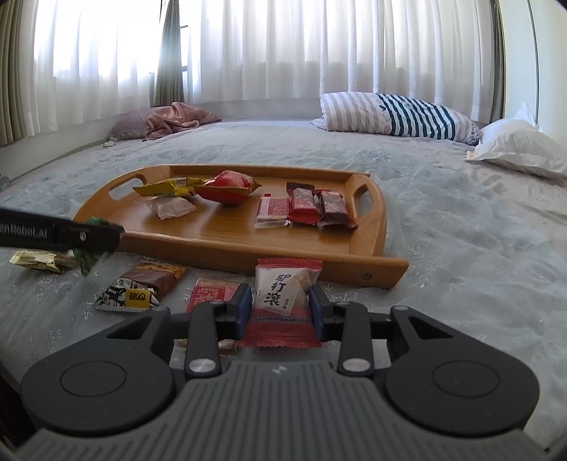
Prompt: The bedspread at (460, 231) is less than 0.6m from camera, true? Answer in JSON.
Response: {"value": true}

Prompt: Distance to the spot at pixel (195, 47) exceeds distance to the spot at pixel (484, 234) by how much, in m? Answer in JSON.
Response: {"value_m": 1.240}

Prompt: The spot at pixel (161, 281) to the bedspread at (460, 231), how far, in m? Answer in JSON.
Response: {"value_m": 0.322}

